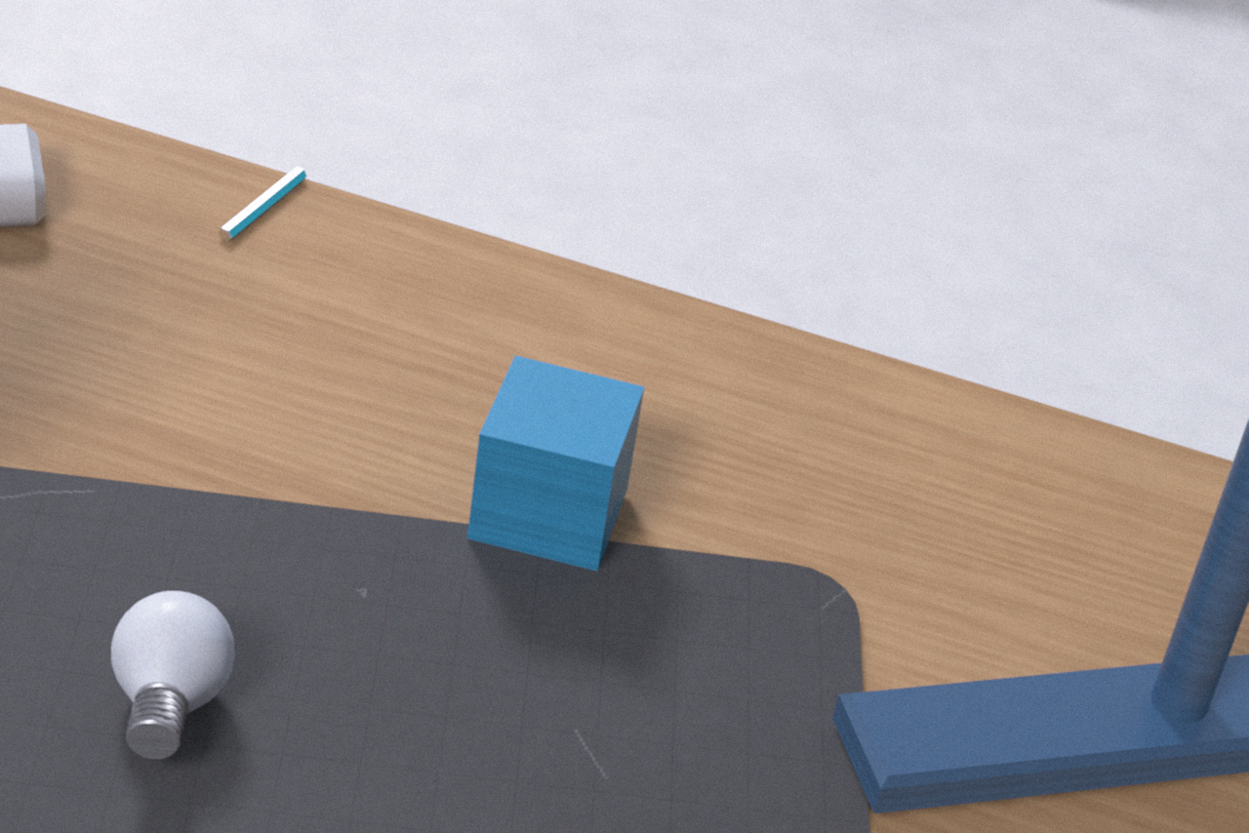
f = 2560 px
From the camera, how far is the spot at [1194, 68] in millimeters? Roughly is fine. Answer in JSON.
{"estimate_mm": 2192}
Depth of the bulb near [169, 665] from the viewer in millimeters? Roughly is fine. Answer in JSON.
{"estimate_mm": 556}
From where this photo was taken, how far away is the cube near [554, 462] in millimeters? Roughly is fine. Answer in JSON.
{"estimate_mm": 613}
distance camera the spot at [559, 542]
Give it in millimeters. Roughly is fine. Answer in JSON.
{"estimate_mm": 628}
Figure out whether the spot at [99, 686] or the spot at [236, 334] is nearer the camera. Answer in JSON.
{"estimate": "spot at [99, 686]"}
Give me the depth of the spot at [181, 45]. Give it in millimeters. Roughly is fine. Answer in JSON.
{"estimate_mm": 2013}
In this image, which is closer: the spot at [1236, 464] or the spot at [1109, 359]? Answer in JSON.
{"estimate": "spot at [1236, 464]"}
